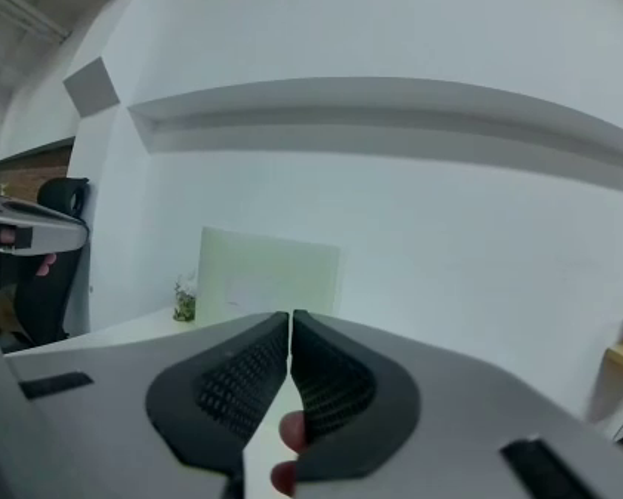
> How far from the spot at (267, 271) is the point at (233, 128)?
Roughly 619 millimetres
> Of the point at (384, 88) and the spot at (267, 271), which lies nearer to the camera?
The spot at (267, 271)
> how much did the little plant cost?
can't tell from a photo
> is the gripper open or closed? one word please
closed
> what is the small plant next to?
it's next to a pale green panel-like thing on the white surface.
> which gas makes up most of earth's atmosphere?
nitrogen
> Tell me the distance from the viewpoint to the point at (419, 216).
Roughly 599 millimetres
